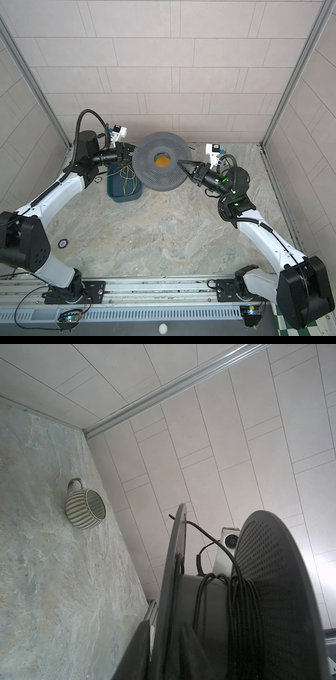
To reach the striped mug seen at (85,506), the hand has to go left.
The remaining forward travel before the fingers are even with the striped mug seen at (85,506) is 38.3 centimetres.
